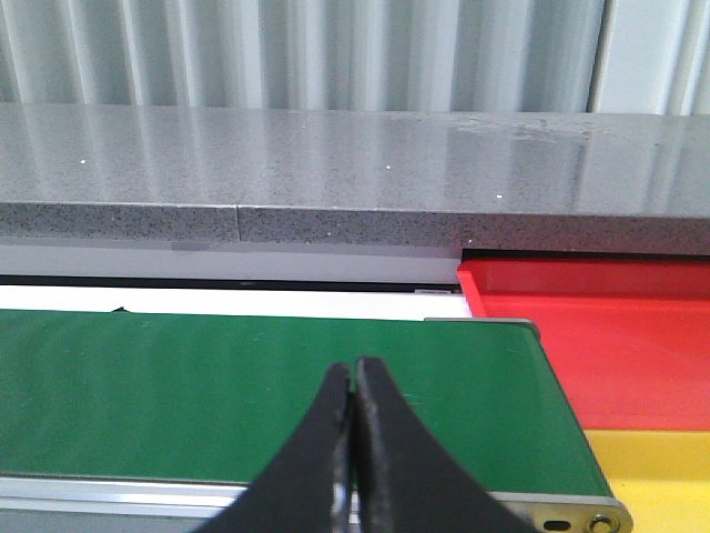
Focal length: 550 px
L/R of the yellow tray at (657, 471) w.r.t. gripper ... Right
the yellow tray distance along gripper axis ... 171 millimetres
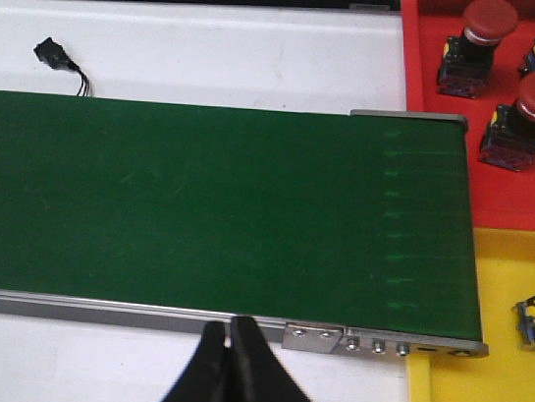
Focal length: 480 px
L/R of the red tray at (507, 197) w.r.t. gripper ... Right
the red tray at (507, 197) distance along gripper axis ... 267 millimetres
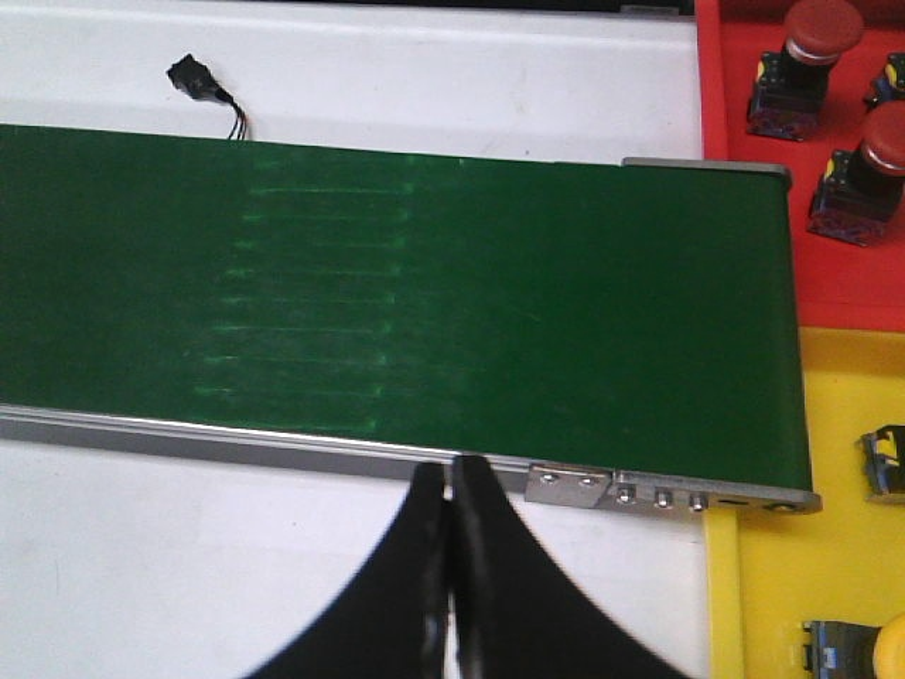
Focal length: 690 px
L/R of the red button at (825, 27) w.r.t. gripper ... Right
the yellow tray at (784, 572) distance along gripper axis ... 165 millimetres
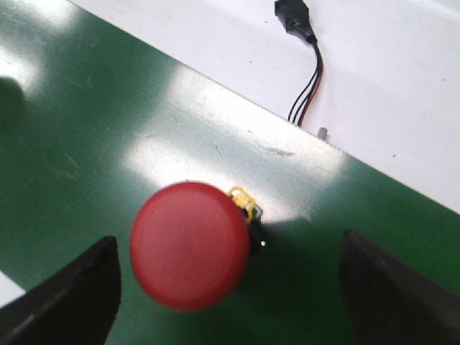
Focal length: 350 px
L/R of the small black connector w.r.t. gripper ... Right
the small black connector distance along gripper axis ... 194 millimetres
